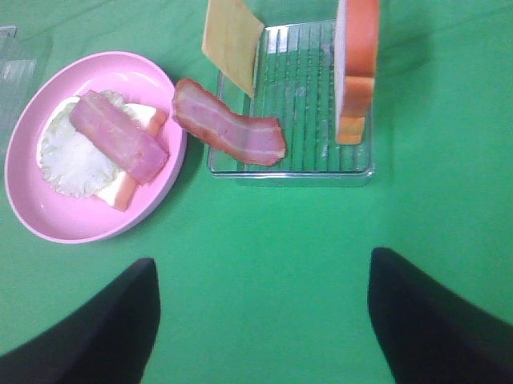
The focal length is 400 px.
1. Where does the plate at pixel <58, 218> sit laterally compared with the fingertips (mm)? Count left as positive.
197
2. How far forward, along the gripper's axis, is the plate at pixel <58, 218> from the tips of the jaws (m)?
0.275
